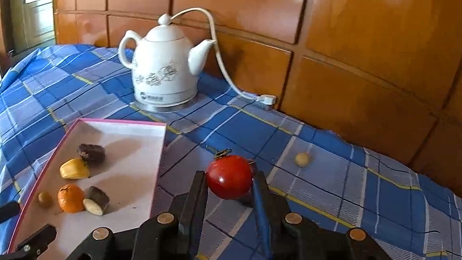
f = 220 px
[request] Interpolating halfway from the red fruit at pixel (x=228, y=174) toward the orange at pixel (x=70, y=195), is the new point to the right or left of where you started? Format: JSON
[reply] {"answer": "left"}
[request] Nudging the orange at pixel (x=70, y=195) so it sits nearer the image's vertical centre line means moving it which way, right or left? Format: JSON
[reply] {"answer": "right"}
[request] Is the claim 'the orange at pixel (x=70, y=195) is nearer the camera than the red fruit at pixel (x=228, y=174)' false? Format: JSON
[reply] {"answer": "yes"}
